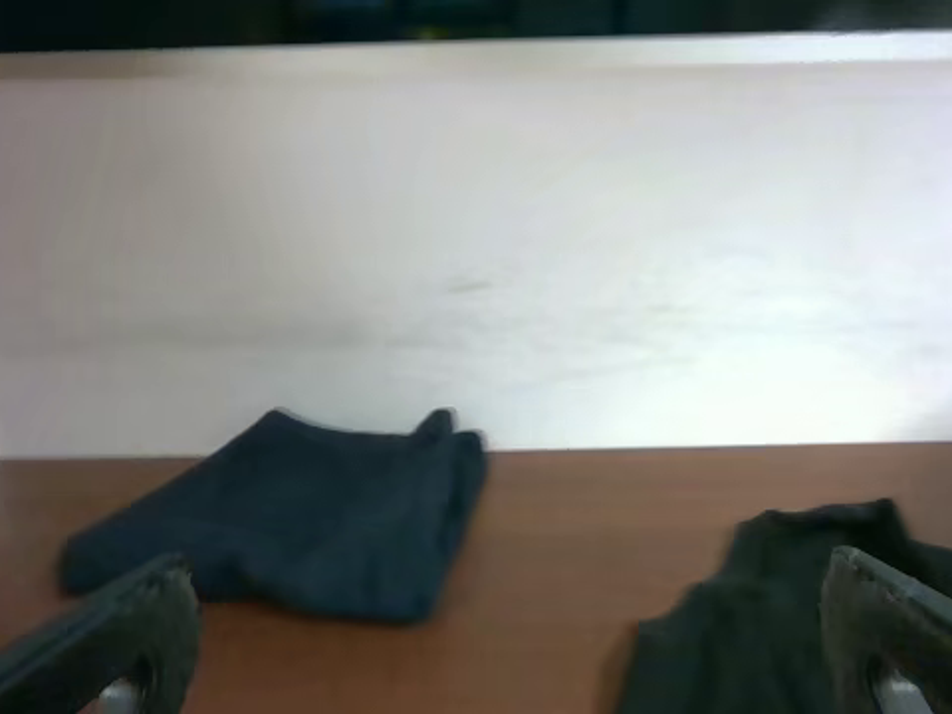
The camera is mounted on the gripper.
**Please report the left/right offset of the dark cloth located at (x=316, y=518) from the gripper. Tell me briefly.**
5.9 inches to the left.

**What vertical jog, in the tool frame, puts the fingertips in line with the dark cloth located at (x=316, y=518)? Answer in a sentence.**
It's 9.9 inches down.

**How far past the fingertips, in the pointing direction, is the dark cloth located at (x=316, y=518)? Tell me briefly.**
12.3 inches.

